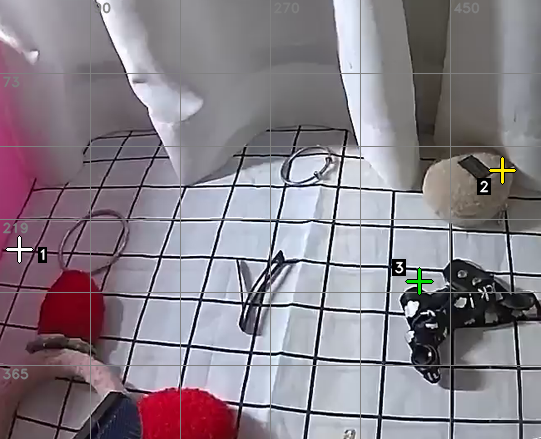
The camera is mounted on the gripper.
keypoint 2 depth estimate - 0.366 m
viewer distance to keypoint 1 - 0.462 m
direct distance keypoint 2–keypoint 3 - 0.109 m
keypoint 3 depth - 0.363 m
